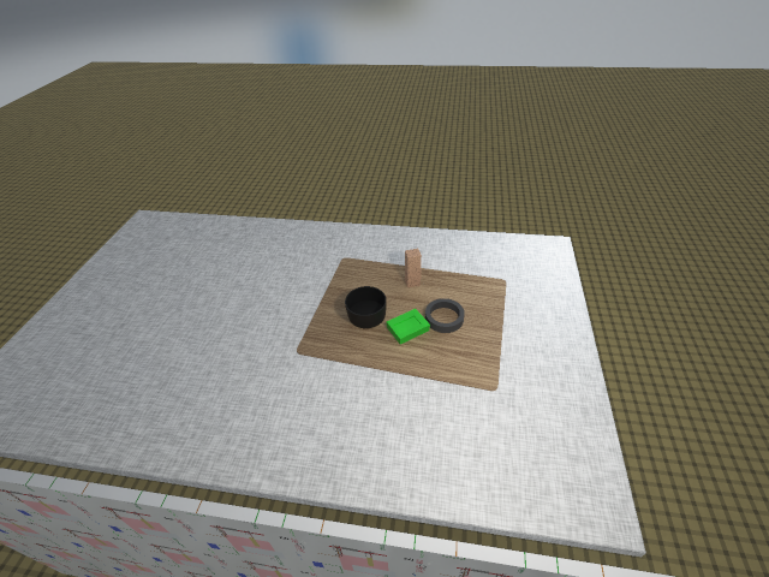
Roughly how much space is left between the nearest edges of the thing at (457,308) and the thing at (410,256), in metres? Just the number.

0.09

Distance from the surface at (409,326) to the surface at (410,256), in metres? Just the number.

0.19

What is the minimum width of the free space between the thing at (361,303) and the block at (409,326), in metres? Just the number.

0.02

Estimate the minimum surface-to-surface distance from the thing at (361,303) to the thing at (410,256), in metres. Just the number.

0.10

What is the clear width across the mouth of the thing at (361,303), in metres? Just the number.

0.10

